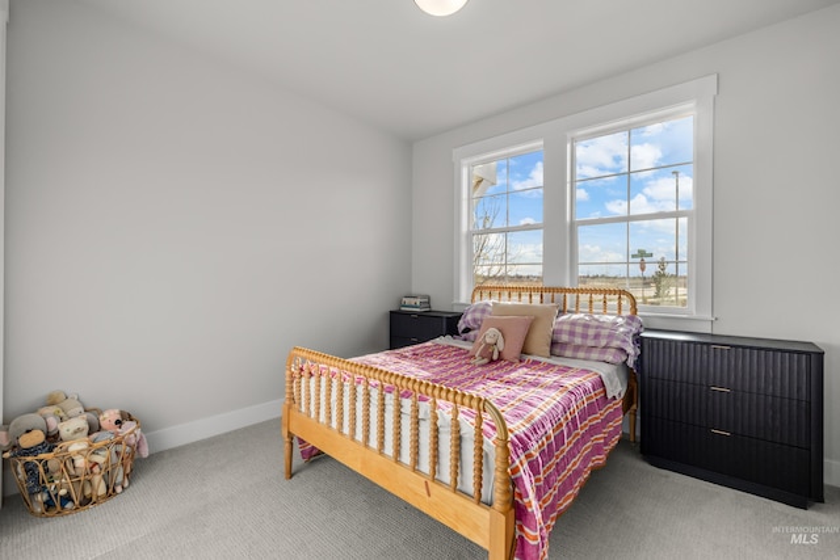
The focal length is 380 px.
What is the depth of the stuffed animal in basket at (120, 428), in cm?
230.1
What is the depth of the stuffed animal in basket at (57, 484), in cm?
197.8
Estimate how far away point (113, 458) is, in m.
2.123
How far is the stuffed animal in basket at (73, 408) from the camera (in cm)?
223.8
